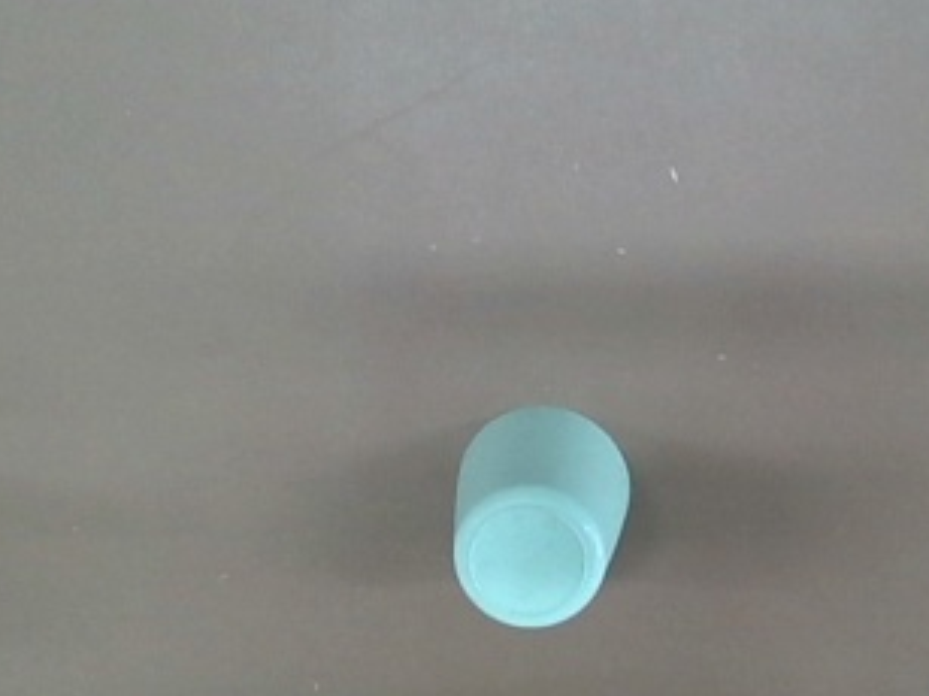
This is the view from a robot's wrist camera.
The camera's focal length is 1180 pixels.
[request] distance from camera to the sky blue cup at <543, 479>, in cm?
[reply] 44.3
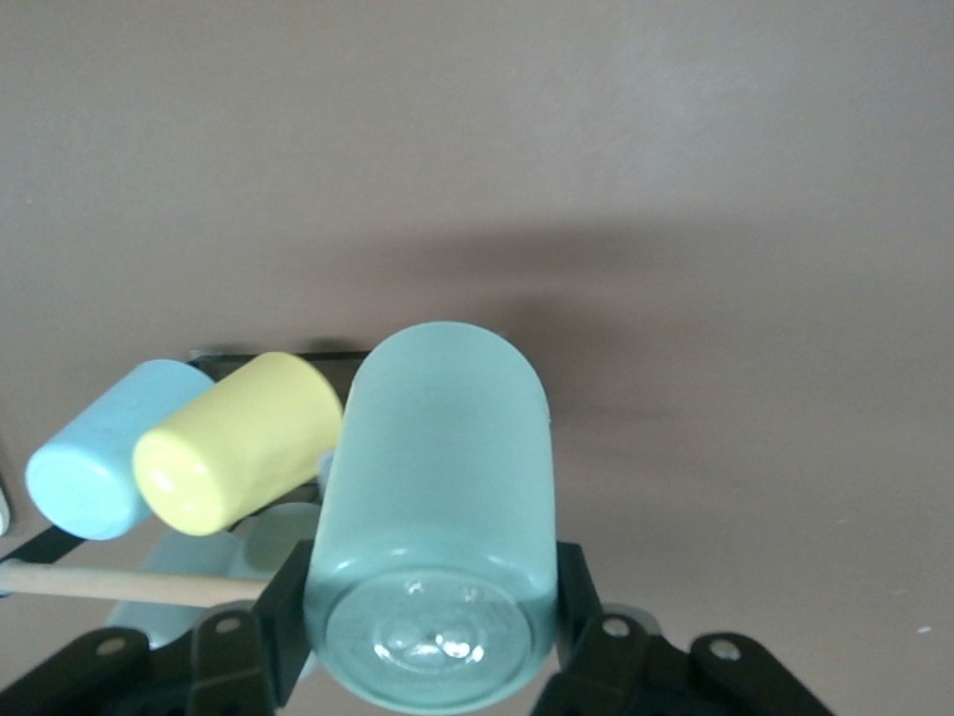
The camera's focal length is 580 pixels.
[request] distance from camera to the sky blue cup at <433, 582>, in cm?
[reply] 11.4
